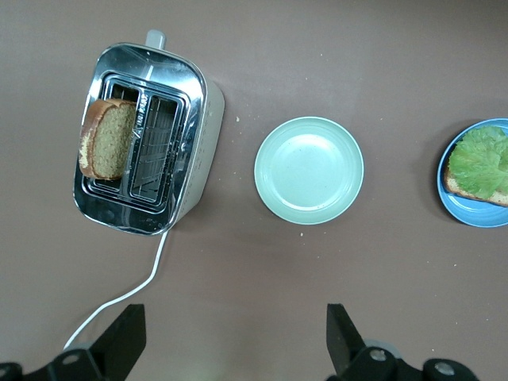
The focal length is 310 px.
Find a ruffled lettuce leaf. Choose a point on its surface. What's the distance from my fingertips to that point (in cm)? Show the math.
Where the fingertips would meet: pixel (237, 310), depth ≈ 16.4 cm
Ruffled lettuce leaf: pixel (479, 158), depth ≈ 53.8 cm
Ahead = object depth - fingertip depth = 53.8 - 16.4 = 37.4 cm
Right of the fingertips ≈ 40.3 cm
Down from the fingertips ≈ -12.5 cm
Straight-line distance = √(ahead² + right² + down²) = √(37.4² + 40.3² + (-12.5)²) = 56.4 cm
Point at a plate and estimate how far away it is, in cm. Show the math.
Location: (309, 160)
Opposite edges: (254, 170), (363, 170)
Size in the image = 363 - 254 = 109 px
Actual size ≈ 19.8 cm
Distance from the camera = focal length · actual size / size in the image = 310 · 19.8 / 109 = 56.3 cm
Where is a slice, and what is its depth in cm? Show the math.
Location: (105, 139)
Opposite edges: (97, 179), (113, 98)
Size in the image = √((113 - 97)² + (179 - 98)²) = 83 px
Actual size ≈ 10.3 cm
Distance from the camera = focal length · actual size / size in the image = 310 · 10.3 / 83 = 38.5 cm
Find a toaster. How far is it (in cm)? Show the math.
Location: (178, 102)
Opposite edges: (126, 231), (167, 52)
Size in the image = √((167 - 126)² + (231 - 52)²) = 184 px
Actual size ≈ 24.5 cm
Distance from the camera = focal length · actual size / size in the image = 310 · 24.5 / 184 = 41.3 cm
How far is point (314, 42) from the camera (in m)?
0.542
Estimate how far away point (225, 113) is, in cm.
57.1
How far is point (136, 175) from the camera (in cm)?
42.2
